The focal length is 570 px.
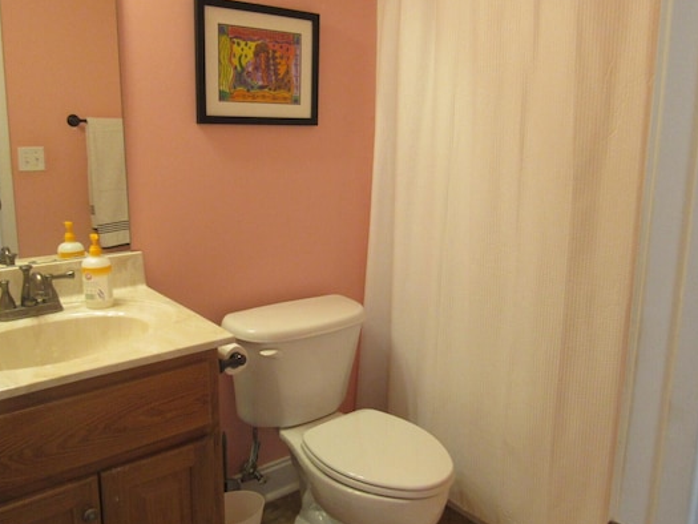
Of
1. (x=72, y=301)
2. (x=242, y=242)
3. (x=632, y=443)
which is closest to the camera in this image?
(x=632, y=443)

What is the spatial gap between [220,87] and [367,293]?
0.94 meters

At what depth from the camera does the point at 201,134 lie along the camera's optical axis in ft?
5.81

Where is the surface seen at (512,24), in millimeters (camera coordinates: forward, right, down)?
(1585, 462, -671)

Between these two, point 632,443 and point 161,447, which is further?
point 161,447

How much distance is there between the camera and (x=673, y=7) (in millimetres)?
438

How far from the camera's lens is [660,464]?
0.49 m

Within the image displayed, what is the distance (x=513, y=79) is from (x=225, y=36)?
883 millimetres

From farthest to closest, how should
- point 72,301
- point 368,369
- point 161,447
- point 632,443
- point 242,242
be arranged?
1. point 368,369
2. point 242,242
3. point 72,301
4. point 161,447
5. point 632,443

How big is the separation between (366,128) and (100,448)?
4.63 feet

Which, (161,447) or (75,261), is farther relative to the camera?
(75,261)

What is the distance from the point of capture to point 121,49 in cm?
160

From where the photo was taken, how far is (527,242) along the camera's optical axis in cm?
162

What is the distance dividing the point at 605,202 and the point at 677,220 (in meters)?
1.07

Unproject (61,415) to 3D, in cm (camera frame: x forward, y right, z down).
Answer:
(115, -56, 30)

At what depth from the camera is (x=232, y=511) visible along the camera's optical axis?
1.75 metres

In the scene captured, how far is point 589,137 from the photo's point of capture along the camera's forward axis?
1.45 metres

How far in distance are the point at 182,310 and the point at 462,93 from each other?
105 cm

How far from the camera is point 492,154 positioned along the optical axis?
169cm

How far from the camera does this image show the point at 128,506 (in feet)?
4.19

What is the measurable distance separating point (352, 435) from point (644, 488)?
50.6 inches

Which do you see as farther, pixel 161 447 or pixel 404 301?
pixel 404 301

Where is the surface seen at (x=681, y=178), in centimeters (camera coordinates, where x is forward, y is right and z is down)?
(45, 26, -7)
